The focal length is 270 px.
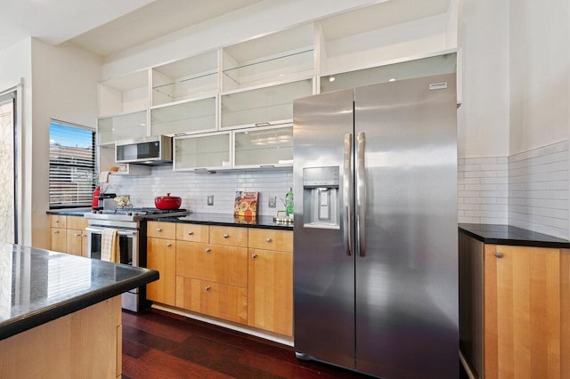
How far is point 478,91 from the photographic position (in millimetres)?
2109

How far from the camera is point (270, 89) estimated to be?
252 centimetres

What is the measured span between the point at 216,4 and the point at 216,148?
1.48 metres

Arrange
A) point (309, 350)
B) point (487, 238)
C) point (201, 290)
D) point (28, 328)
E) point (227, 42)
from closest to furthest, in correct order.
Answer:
1. point (28, 328)
2. point (487, 238)
3. point (309, 350)
4. point (201, 290)
5. point (227, 42)

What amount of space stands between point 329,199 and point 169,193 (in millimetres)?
2211

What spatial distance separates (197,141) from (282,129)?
1.02 m

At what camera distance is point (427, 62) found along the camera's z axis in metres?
1.98

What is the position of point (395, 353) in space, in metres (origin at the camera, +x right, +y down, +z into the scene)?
(0.66, 0.98, 1.60)

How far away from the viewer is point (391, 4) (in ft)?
6.84

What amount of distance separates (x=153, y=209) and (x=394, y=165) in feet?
8.66

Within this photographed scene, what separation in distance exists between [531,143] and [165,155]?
315cm

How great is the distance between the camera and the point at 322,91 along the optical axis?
2.29 m

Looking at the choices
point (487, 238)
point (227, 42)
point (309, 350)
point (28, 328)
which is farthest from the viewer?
point (227, 42)

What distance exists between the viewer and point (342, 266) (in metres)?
1.72

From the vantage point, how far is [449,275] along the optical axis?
150cm

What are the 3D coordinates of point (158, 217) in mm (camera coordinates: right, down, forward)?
(-1231, 272, 2609)

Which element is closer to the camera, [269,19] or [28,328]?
[28,328]

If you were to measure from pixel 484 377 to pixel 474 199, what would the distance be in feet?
3.95

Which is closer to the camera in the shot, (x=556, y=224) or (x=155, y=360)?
(x=556, y=224)

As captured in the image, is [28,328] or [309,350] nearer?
[28,328]

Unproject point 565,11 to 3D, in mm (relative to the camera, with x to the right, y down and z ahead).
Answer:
(1511, -963, 1451)

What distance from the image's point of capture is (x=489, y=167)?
6.85 ft

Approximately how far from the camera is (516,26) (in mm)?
1956
